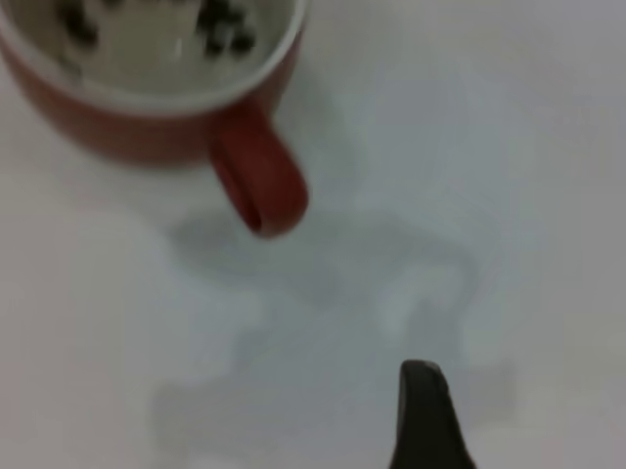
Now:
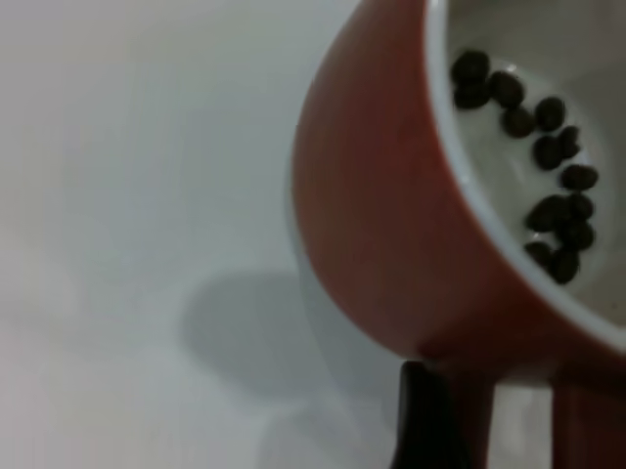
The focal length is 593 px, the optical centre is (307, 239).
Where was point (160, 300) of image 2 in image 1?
out of view
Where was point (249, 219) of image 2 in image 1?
out of view
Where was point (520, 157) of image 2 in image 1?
out of view
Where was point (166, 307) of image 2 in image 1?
out of view
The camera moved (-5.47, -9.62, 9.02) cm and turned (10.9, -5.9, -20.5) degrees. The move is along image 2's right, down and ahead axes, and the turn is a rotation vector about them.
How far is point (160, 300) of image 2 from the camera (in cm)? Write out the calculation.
Match in image 1: out of view, so can't triangulate
Depth ≈ 15.5 cm
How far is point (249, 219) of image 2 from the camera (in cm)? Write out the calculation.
Match in image 1: out of view, so can't triangulate
Depth ≈ 16.0 cm
